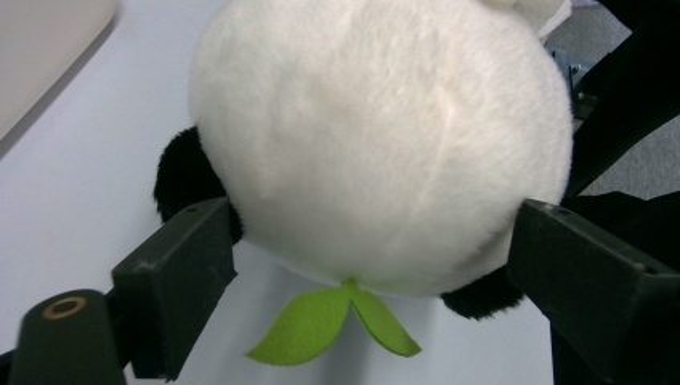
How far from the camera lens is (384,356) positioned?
17.0 centimetres

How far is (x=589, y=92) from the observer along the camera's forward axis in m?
1.23

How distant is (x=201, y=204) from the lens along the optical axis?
9.3 cm

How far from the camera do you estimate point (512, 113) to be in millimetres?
101

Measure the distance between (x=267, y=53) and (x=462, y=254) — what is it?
0.08 meters

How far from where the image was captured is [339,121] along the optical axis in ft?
0.32

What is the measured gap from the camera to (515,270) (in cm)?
9.6

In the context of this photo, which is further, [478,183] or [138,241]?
[138,241]

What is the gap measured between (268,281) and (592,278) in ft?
0.46

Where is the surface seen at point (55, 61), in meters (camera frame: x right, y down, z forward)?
(-0.155, -0.071, 0.187)

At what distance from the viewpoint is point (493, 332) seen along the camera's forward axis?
0.18m

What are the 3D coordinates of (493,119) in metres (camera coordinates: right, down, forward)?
(0.044, -0.021, 0.099)

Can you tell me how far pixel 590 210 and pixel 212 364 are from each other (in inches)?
14.12

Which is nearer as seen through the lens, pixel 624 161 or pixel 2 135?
pixel 2 135

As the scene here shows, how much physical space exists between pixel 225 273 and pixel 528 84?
104mm

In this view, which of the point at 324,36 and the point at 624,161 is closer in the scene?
the point at 324,36

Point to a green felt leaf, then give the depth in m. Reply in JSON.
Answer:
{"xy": [329, 326], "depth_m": 0.085}

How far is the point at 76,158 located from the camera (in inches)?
7.28
